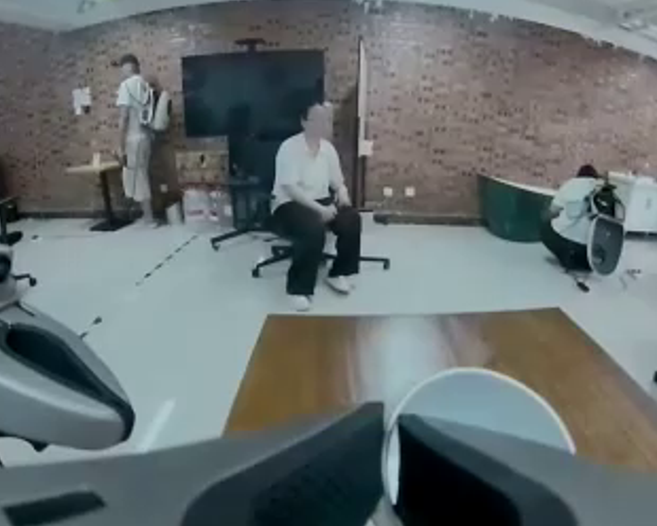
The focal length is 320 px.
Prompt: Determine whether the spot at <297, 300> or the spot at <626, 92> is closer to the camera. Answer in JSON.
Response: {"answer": "spot at <297, 300>"}

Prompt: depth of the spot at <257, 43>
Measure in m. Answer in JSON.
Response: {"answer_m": 2.45}

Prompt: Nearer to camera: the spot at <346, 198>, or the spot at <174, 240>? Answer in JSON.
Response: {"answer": "spot at <346, 198>"}

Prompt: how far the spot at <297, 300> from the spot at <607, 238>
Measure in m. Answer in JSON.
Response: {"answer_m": 2.33}

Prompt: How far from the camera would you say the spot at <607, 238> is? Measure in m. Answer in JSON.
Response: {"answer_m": 1.87}

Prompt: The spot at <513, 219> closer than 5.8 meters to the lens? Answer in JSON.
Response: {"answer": true}

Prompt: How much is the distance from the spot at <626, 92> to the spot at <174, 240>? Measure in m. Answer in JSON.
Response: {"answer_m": 5.55}

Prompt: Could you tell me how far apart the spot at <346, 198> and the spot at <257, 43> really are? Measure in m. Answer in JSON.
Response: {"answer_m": 1.64}

